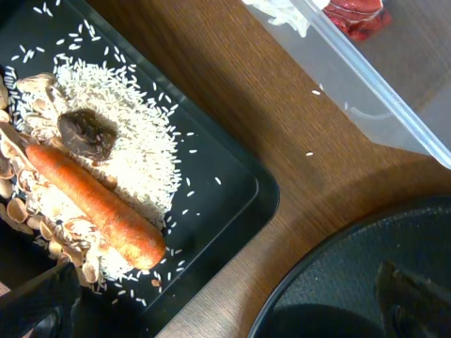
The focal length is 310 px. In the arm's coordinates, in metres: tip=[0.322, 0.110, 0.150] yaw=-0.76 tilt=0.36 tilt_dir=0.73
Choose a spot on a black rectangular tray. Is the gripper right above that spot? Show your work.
Black rectangular tray: pixel (232, 207)
Where the gripper would land: (223, 193)
Offset right in the image ~ 0.007 m
Offset up in the image ~ -0.011 m
Image right, in the arm's axes = (cos(yaw), sin(yaw)) = (cos(-0.76), sin(-0.76)) = (0.725, -0.689)
Image up, in the arm's axes = (-sin(yaw), cos(yaw)) = (0.689, 0.725)
Move = offset right * image right + offset up * image up = 0.007 * (0.725, -0.689) + (-0.011) * (0.689, 0.725) = (-0.003, -0.013) m
Goal = tip + move = (0.322, 0.110) + (-0.003, -0.013) = (0.319, 0.097) m
Length of the move = sqrt((-0.003)**2 + (-0.013)**2) = 0.013 m
Lined up (within 0.02 m)? 0.013 < 0.02, so yes
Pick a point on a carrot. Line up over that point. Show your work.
Carrot: pixel (132, 235)
Where the gripper would land: (223, 193)
Offset right in the image ~ -0.067 m
Offset up in the image ~ -0.027 m
Image right, in the arm's axes = (cos(yaw), sin(yaw)) = (cos(-0.76), sin(-0.76)) = (0.725, -0.689)
Image up, in the arm's axes = (-sin(yaw), cos(yaw)) = (0.689, 0.725)
Move = offset right * image right + offset up * image up = -0.067 * (0.725, -0.689) + (-0.027) * (0.689, 0.725) = (-0.067, 0.027) m
Goal = tip + move = (0.322, 0.110) + (-0.067, 0.027) = (0.255, 0.137) m
Length of the move = sqrt((-0.067)**2 + 0.027**2) = 0.072 m
Lined up already (within 0.02 m)? 0.072 >= 0.02, so no
